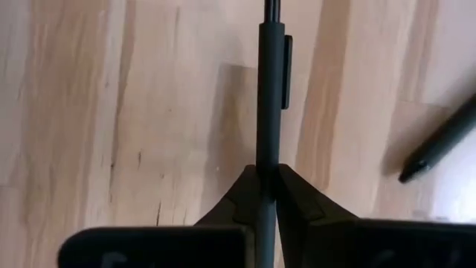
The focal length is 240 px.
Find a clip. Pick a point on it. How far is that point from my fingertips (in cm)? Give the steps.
Where the fingertips would meet: at (265, 175), depth ≈ 10.9 cm
Clip: at (286, 67), depth ≈ 9.8 cm
Forward = object depth − fingertip depth = 9.8 − 10.9 = -1.1 cm
Right of the fingertips ≈ 0.7 cm
Down from the fingertips ≈ -4.6 cm
Distance = √(forward² + right² + down²) = √((-1.1)² + 0.7² + (-4.6)²) = 4.8 cm
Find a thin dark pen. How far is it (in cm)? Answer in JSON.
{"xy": [269, 97], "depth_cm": 9.4}
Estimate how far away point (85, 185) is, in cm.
11.8
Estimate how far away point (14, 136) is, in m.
0.115
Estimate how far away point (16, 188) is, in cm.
11.8
